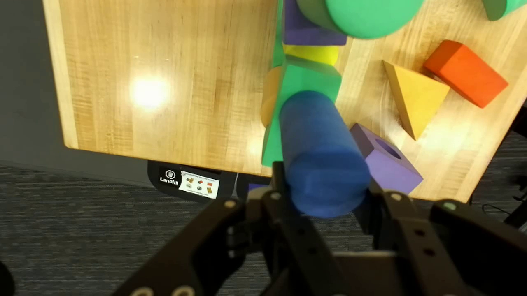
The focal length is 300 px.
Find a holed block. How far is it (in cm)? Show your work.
Location: (394, 173)
Edge pixels: (353, 126), (410, 191)
Apparent span = √((410 − 353)² + (191 − 126)²) = 86 px
Real span ≈ 10.7 cm
Depth = focal length × real span ÷ apparent span = 300 × 10.7 ÷ 86 = 37.3 cm
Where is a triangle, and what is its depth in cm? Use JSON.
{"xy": [420, 93], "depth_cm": 34.4}
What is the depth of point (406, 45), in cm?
35.8
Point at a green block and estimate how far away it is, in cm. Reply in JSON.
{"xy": [308, 75], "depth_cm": 19.0}
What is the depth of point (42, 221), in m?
1.808
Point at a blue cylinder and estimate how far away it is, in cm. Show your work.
Location: (328, 177)
Edge pixels: (284, 164), (355, 143)
Apparent span = √((355 − 284)² + (164 − 143)²) = 74 px
Real span ≈ 3.6 cm
Depth = focal length × real span ÷ apparent span = 300 × 3.6 ÷ 74 = 14.6 cm
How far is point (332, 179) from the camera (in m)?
0.135
